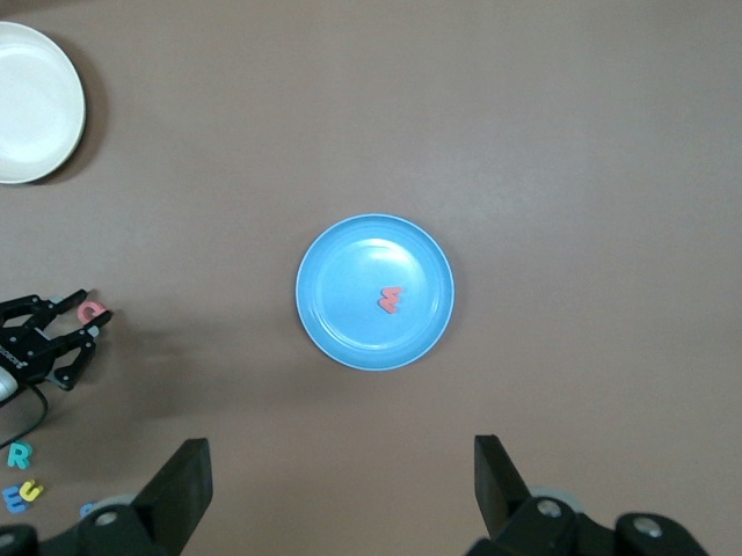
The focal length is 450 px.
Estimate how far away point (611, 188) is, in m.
0.56
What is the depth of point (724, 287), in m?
0.56
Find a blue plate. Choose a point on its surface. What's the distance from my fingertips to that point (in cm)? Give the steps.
Where the fingertips would meet: pixel (343, 443), depth ≈ 16.4 cm
Blue plate: pixel (375, 280), depth ≈ 57.5 cm
Forward = object depth − fingertip depth = 57.5 − 16.4 = 41.1 cm
Right of the fingertips ≈ 1.3 cm
Down from the fingertips ≈ -5.8 cm
Total distance = √(forward² + right² + down²) = √(41.1² + 1.3² + (-5.8)²) = 41.5 cm
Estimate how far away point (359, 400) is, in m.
0.59
